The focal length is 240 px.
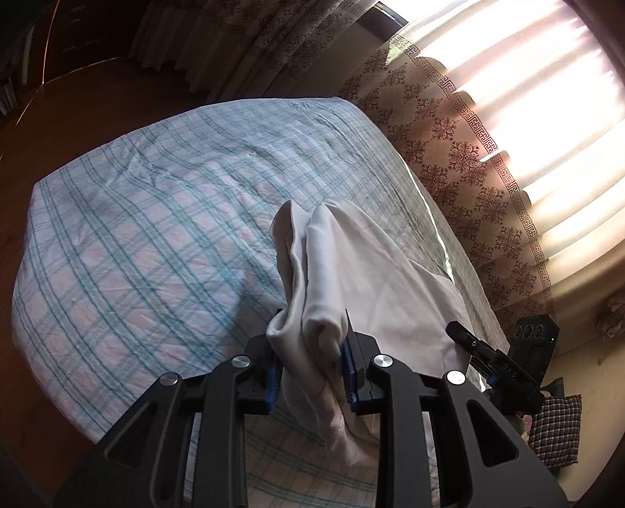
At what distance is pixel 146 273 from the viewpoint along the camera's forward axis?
0.499 ft

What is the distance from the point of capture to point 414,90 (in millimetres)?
654

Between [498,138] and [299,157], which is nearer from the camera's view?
[299,157]

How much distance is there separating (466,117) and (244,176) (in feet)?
2.735

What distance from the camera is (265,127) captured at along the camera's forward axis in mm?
371

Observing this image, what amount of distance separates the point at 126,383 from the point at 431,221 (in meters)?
0.691

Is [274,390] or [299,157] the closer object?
[274,390]

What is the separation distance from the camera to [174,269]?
0.556 feet

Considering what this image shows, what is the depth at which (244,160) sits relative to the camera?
0.293 metres

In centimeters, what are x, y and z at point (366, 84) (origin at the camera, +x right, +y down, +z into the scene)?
(20.0, -60.4, 66.8)

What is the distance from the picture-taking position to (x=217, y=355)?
0.167m

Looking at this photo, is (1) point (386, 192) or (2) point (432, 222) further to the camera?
(2) point (432, 222)

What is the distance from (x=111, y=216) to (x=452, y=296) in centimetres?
36.7

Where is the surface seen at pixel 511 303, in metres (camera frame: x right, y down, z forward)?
(1.016, 0.233, 0.874)

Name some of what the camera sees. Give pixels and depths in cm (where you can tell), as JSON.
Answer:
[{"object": "bed", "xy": [136, 233], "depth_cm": 15.8}, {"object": "white pants", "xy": [351, 274]}]

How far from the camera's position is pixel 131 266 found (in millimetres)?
147

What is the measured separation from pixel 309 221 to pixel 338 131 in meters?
0.394

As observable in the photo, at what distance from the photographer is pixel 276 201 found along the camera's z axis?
11.46 inches
